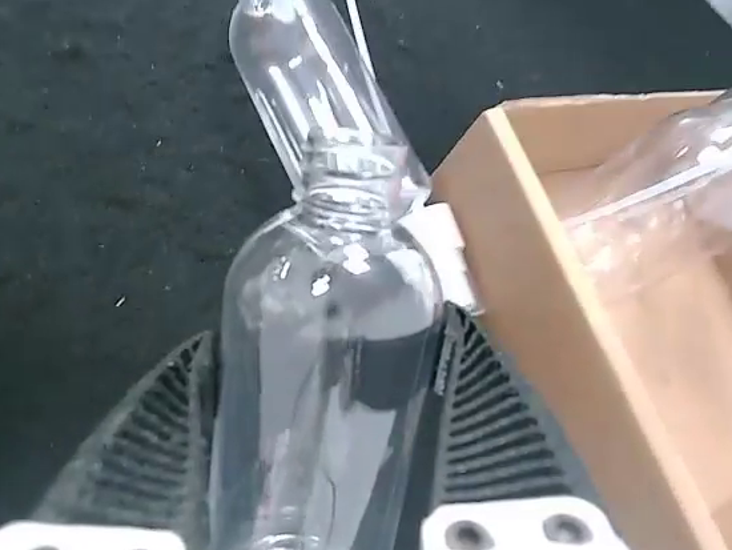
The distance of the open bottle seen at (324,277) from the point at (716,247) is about 0.132m.
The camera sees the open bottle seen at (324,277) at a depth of 0.108m.
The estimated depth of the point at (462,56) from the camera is 0.283m.
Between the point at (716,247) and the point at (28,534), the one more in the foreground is the point at (28,534).
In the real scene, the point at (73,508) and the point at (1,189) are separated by 0.131m, point to point.
